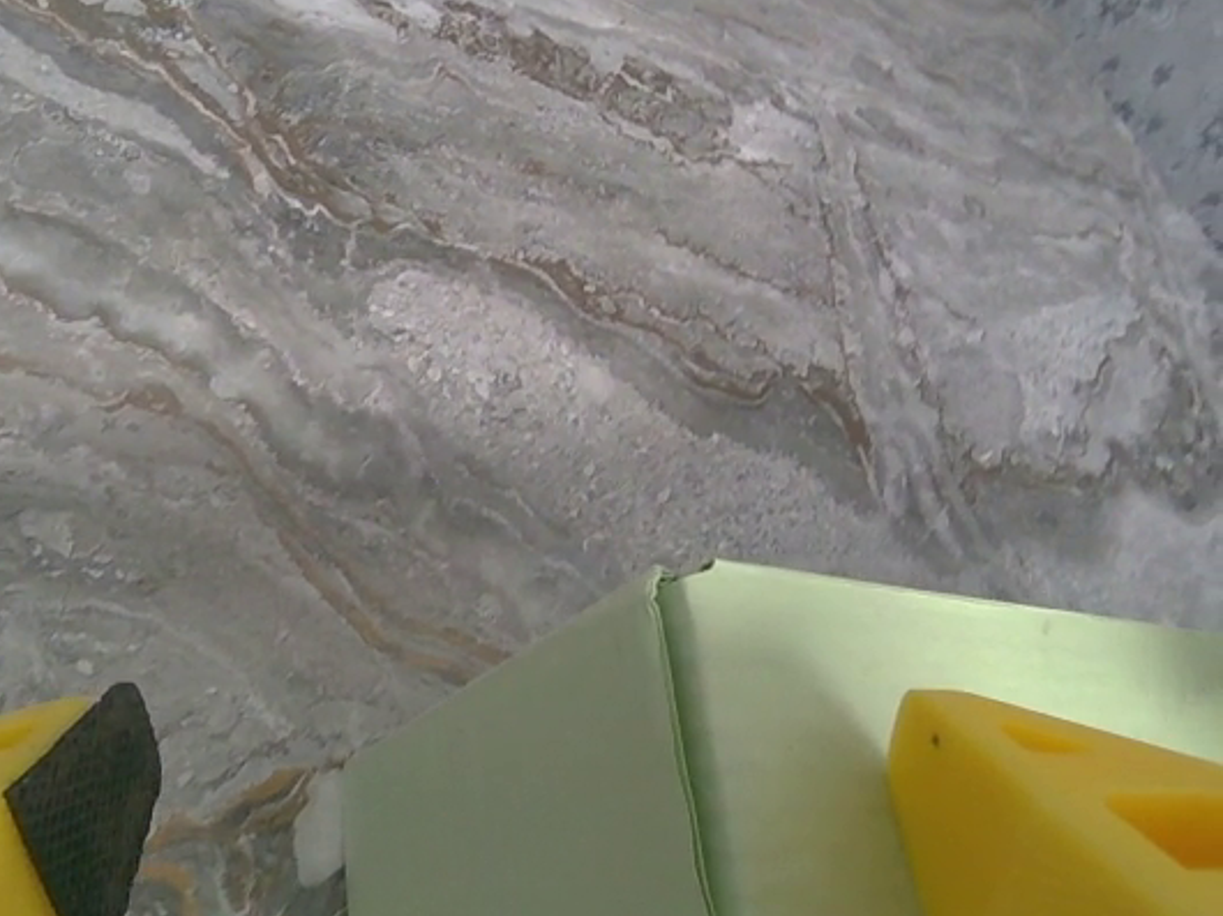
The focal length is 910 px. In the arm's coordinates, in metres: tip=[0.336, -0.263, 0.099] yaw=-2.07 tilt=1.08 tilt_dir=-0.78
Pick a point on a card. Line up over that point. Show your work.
Card: at (785, 730)
Going straight down, the gripper lands at: (285, 842)
Offset right in the image ≈ 0.022 m
Offset up in the image ≈ 0.001 m
Image right, in the arm's axes = (cos(yaw), sin(yaw)) = (cos(-2.07), sin(-2.07)) = (-0.479, -0.878)
Image up, in the arm's axes = (-sin(yaw), cos(yaw)) = (0.878, -0.479)
Move = offset right * image right + offset up * image up = 0.022 * (-0.479, -0.878) + 0.001 * (0.878, -0.479) = (-0.010, -0.020) m
Target = tip + move = (0.336, -0.263) + (-0.010, -0.020) = (0.326, -0.283) m
Length of the move = sqrt((-0.010)^2 + (-0.020)^2) = 0.022 m
Lined up before moving (within 0.02 m)? 0.022 >= 0.02, so no
